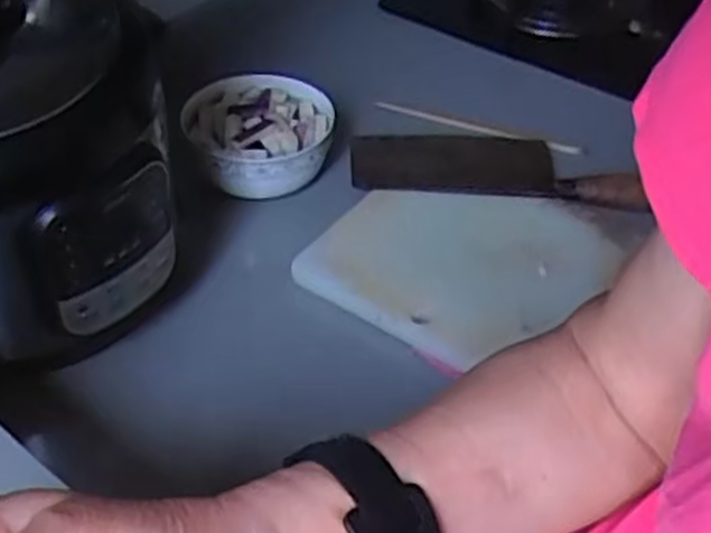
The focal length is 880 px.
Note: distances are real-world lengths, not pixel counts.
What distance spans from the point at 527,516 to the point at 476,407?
0.05m

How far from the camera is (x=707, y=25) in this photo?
0.24 meters

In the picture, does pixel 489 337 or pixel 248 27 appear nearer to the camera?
pixel 489 337

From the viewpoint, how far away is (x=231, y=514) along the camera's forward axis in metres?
0.30

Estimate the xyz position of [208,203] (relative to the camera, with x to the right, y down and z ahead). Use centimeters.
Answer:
(-14.0, -6.0, 82.7)

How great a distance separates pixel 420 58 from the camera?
3.561 ft

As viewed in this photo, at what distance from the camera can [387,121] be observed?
948mm

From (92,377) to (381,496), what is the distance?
431mm

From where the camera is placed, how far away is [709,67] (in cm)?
24.3

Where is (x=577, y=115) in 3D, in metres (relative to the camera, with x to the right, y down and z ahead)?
(0.280, -0.191, 1.134)

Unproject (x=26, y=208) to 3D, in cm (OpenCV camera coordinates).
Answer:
(-21.5, -3.8, 55.7)

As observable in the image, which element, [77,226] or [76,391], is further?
[76,391]

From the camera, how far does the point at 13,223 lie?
22.06 inches

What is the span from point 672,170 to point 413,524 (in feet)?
0.51

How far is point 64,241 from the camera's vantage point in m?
0.58

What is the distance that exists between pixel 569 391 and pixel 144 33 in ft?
1.58

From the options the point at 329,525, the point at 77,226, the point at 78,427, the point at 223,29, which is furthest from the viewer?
the point at 223,29

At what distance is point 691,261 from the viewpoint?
0.26 m

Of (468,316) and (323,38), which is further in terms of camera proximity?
(323,38)

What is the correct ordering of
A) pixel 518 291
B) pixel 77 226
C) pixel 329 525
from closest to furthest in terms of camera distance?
pixel 329 525 < pixel 77 226 < pixel 518 291

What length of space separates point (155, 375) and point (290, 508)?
41.7 cm

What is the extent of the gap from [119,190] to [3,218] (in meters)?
0.08

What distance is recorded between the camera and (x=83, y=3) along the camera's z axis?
684 mm
